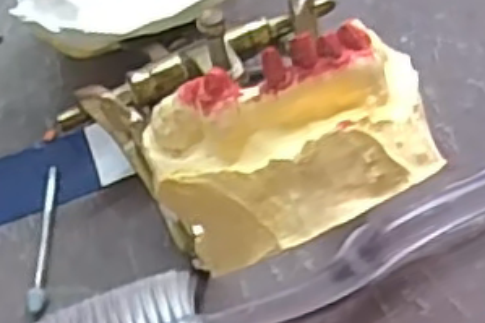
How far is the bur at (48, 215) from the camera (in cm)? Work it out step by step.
Opposite edges: (50, 166), (34, 321)
Actual span ~ 4.0 cm
Span in pixels = sqrt((50 - 34)**2 + (321 - 166)**2) = 156 px
Focal length ~ 910 px
Distance from the camera = focal length * actual span / span in pixels = 910 * 4.0 / 156 = 23.3 cm
